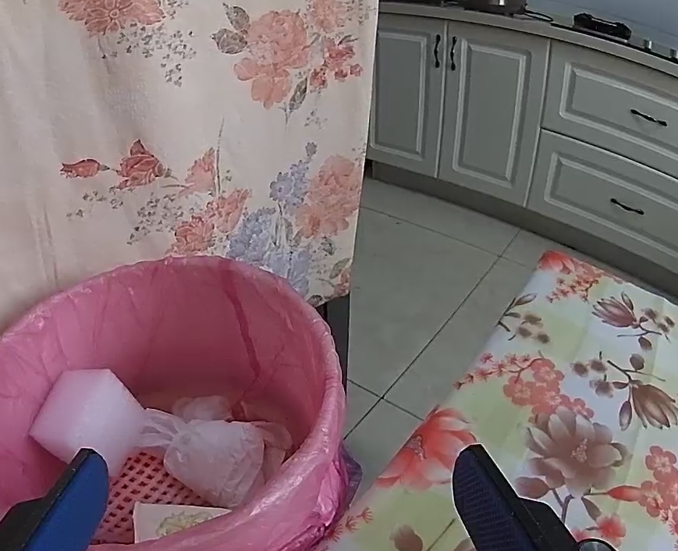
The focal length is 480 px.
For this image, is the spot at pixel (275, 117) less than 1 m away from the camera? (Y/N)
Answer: Y
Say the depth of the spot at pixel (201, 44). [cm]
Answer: approximately 39.7 cm
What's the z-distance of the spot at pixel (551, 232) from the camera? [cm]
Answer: approximately 169.6 cm
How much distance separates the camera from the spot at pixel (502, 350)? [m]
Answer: approximately 0.376 m
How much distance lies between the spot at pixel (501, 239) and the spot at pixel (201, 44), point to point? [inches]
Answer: approximately 59.3 in
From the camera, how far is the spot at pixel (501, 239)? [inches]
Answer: approximately 67.6 in
